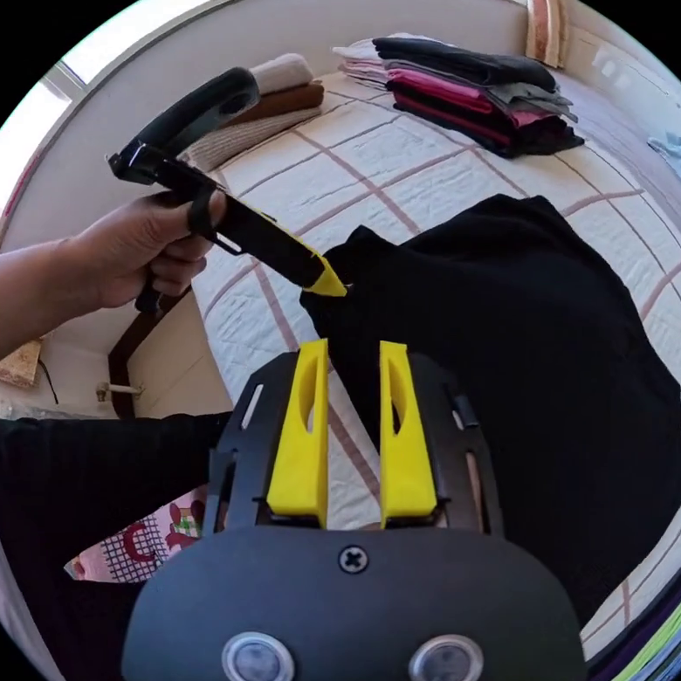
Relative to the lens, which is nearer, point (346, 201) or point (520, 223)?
point (520, 223)

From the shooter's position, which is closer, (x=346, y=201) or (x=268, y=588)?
(x=268, y=588)

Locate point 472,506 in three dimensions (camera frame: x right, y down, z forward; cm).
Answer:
(3.7, 4.6, 5.1)

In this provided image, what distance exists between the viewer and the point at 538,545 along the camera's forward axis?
0.12 m

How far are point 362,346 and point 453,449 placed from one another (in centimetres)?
15.6

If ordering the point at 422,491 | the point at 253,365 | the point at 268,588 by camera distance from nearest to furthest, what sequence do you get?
the point at 268,588, the point at 422,491, the point at 253,365

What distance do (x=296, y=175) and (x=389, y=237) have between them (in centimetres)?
21.6

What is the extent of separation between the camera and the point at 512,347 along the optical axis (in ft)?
0.61

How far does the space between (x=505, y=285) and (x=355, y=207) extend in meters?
0.20

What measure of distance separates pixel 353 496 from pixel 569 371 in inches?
9.30

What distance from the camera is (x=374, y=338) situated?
0.719 ft

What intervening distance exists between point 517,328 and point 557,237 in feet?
0.50

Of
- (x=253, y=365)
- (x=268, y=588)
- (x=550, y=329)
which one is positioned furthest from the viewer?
(x=253, y=365)

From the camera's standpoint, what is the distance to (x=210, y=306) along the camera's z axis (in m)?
0.32

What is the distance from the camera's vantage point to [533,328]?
0.18 metres

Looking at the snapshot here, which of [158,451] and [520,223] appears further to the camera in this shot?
[158,451]

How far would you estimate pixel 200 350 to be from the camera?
3.515ft

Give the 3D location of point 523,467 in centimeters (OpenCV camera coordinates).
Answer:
(15.6, 10.3, 15.0)

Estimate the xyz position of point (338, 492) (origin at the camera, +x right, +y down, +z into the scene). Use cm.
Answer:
(-0.4, 13.8, 19.5)

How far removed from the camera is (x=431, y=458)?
0.07 m

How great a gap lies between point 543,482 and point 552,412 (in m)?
0.06

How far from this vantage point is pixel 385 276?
0.23 m

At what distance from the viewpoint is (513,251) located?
21.6cm
